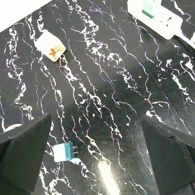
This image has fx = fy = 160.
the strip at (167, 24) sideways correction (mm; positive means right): +174
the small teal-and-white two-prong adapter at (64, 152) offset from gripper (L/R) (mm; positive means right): -79
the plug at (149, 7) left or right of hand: right
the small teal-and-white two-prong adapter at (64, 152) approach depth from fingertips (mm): 64
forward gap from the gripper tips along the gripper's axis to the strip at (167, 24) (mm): 320
